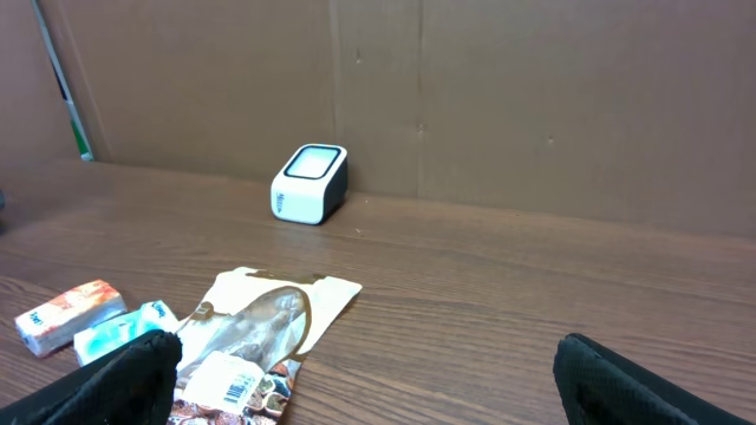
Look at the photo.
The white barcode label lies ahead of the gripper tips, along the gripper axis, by 0.131 m.
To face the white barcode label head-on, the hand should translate 0.109 m to the left and 0.156 m down.
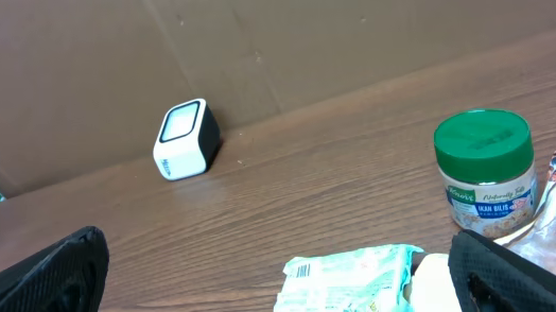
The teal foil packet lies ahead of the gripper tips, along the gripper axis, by 0.114 m.
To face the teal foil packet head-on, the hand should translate 0.051 m to the right and 0.147 m down.
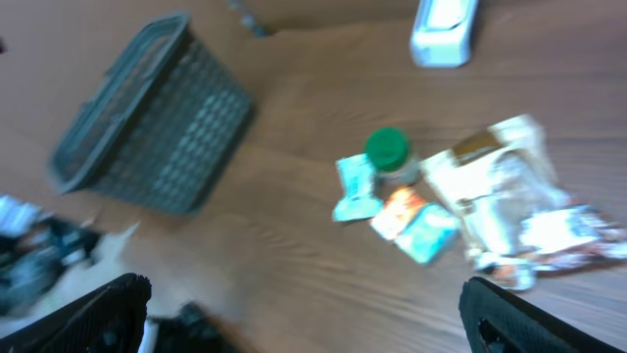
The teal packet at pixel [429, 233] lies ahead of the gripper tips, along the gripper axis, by 0.286 m.
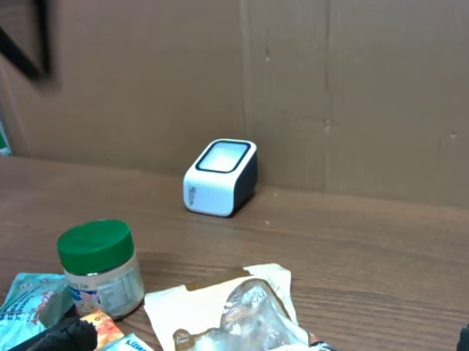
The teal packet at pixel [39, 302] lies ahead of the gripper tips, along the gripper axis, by 0.199 m.
